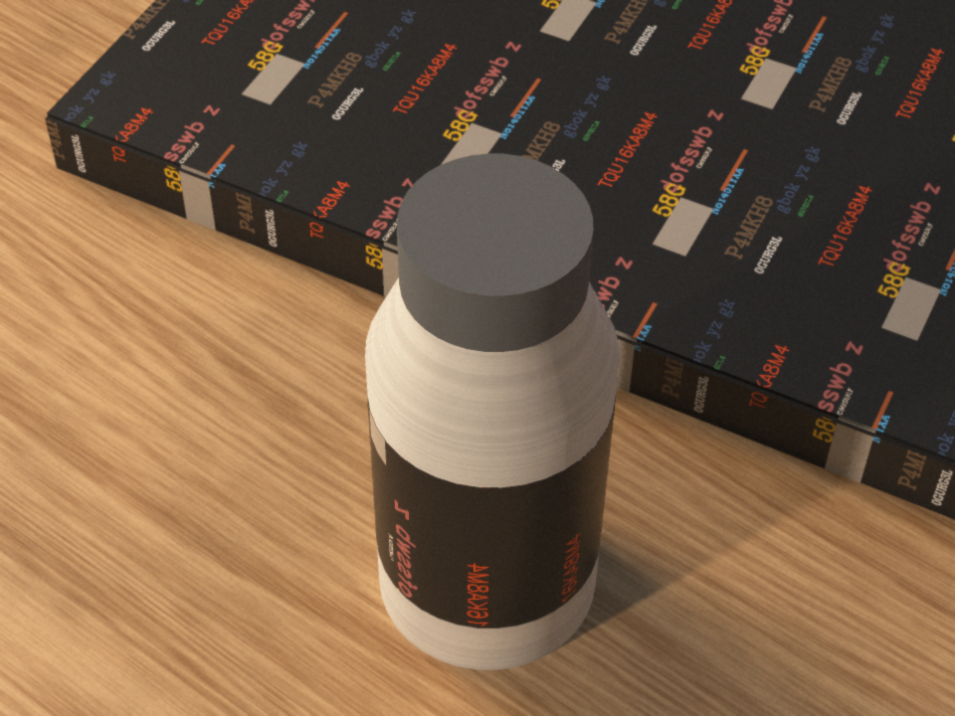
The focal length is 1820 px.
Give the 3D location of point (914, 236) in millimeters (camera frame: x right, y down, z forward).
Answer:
(94, -26, 390)

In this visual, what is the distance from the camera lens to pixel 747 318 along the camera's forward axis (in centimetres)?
37.5

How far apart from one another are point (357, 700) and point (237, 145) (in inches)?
5.28

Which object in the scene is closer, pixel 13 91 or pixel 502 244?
pixel 502 244

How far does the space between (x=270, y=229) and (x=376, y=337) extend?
11.2 cm

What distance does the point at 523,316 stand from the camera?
273 millimetres

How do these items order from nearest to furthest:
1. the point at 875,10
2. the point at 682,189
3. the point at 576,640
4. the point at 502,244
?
1. the point at 502,244
2. the point at 576,640
3. the point at 682,189
4. the point at 875,10

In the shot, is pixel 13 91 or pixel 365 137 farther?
pixel 13 91

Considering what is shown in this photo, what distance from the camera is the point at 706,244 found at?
1.273ft

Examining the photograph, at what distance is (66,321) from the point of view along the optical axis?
1.296 ft

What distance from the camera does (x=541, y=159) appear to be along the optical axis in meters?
0.404

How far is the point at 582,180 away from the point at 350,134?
5.3 centimetres

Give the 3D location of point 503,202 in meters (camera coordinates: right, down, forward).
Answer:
(0.004, -0.024, 0.281)

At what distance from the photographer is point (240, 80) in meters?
0.420

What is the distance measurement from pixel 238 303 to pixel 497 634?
107mm

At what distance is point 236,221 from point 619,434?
0.326 feet

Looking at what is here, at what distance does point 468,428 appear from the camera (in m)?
0.287

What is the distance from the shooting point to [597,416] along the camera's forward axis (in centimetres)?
29.5

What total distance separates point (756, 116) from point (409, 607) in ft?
0.486

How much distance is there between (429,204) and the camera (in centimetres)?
28.0

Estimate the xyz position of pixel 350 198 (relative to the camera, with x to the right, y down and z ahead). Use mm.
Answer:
(-28, -35, 396)

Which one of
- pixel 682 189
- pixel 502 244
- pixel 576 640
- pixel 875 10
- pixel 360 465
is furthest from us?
pixel 875 10
